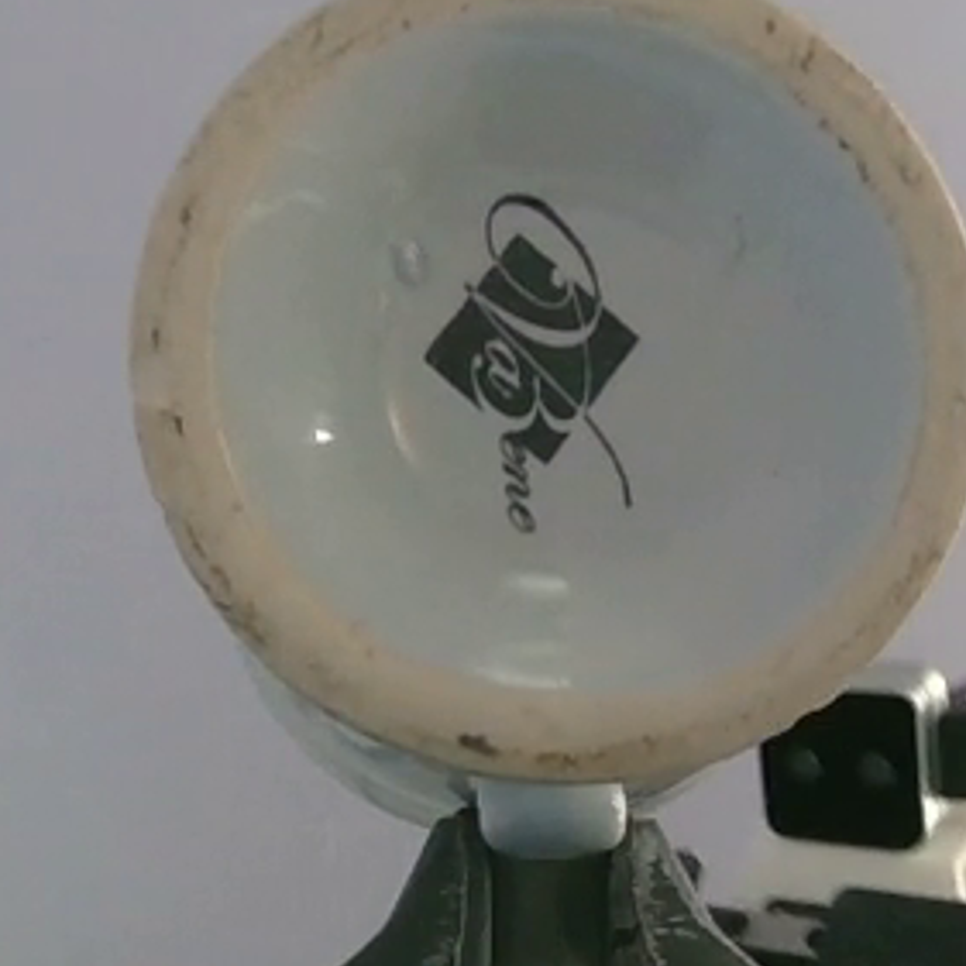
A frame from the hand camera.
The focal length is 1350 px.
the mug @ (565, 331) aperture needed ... 59 millimeters
